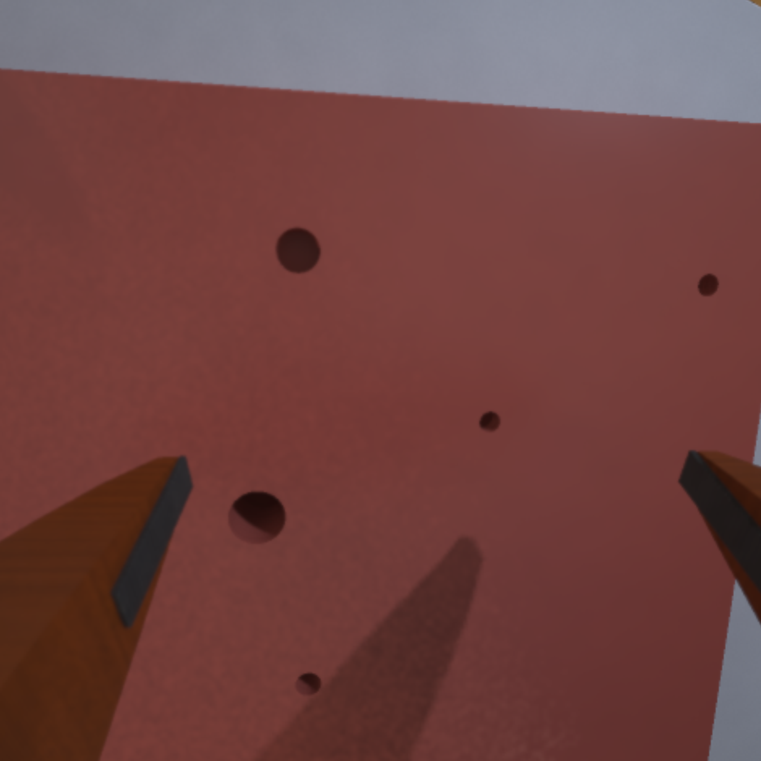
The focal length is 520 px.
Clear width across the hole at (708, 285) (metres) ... 0.005 m
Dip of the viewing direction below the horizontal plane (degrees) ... 76°
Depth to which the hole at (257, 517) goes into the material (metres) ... 0.019 m
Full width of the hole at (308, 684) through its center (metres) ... 0.006 m
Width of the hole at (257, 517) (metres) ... 0.013 m
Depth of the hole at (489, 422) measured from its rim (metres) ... 0.005 m
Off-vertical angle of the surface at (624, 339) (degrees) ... 90°
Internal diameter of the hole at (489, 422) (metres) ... 0.005 m
